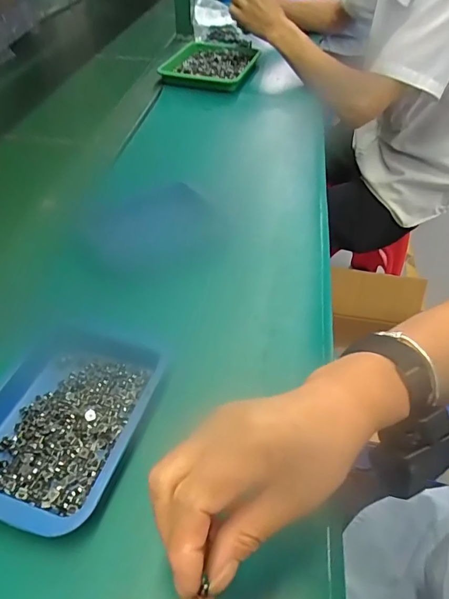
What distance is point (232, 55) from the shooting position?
2.995 ft

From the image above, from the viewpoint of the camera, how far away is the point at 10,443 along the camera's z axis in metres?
0.306

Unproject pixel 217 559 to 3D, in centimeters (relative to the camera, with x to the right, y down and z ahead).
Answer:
(-0.3, 11.9, 19.2)

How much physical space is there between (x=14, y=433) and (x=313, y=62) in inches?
30.07

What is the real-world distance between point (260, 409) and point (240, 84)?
2.455 feet

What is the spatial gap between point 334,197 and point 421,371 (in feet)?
2.840

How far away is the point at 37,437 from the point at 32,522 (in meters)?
0.067

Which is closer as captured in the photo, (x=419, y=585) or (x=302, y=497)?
(x=302, y=497)

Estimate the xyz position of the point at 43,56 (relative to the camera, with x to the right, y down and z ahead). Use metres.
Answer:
(-0.464, -0.623, 1.074)

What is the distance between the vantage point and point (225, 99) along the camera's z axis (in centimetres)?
77.9

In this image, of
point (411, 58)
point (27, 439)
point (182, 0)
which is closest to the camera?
point (27, 439)

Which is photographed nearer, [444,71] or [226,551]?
[226,551]

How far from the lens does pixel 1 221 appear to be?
0.731 metres

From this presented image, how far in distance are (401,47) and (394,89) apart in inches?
2.94

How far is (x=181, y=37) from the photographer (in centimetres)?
105.3

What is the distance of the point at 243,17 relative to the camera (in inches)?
33.62

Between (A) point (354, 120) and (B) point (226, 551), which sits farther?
(A) point (354, 120)

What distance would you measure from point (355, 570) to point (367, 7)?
3.924 feet

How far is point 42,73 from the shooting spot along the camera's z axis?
1.060 metres

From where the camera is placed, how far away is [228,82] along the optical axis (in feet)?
2.603

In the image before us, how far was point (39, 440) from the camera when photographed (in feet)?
1.005

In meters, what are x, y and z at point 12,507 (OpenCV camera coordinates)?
(-0.132, 0.129, 0.260)

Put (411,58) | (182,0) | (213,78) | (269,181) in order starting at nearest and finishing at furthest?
(269,181), (411,58), (213,78), (182,0)
